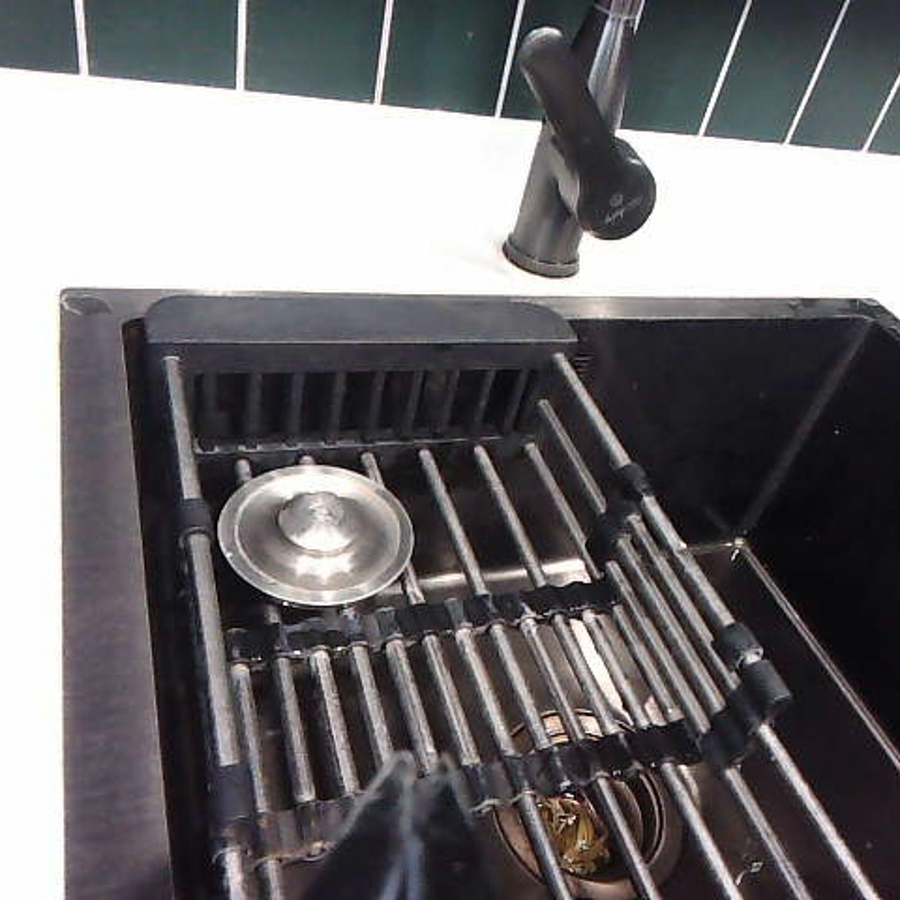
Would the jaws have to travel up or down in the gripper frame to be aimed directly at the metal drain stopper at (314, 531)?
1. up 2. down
2
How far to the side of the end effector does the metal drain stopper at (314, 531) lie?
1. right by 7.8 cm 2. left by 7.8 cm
2
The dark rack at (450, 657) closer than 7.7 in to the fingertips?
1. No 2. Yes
1
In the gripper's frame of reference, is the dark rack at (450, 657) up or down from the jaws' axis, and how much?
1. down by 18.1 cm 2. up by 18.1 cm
1
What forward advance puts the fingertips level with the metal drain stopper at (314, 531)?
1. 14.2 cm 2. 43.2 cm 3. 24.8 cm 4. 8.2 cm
3
